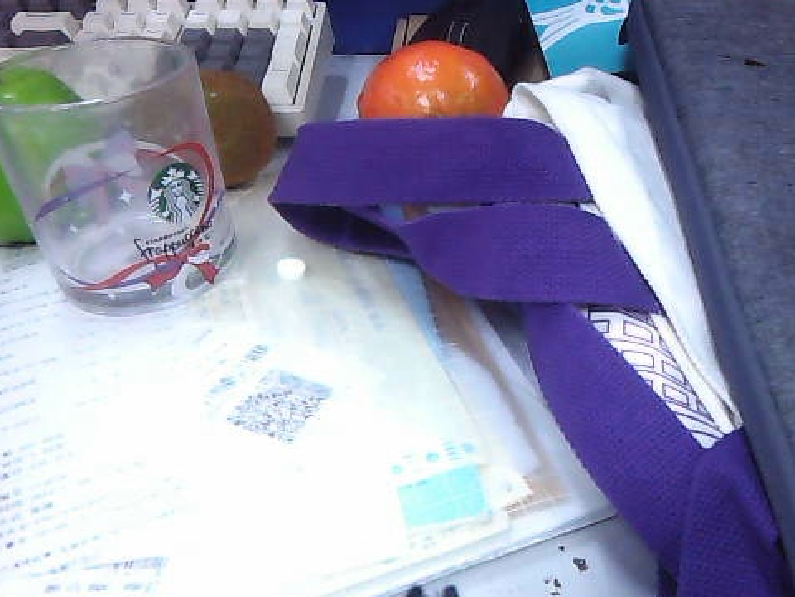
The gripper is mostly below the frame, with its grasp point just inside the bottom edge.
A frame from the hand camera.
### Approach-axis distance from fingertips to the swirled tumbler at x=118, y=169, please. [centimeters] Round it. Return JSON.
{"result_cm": 19}

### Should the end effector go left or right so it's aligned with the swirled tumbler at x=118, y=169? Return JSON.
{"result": "left"}

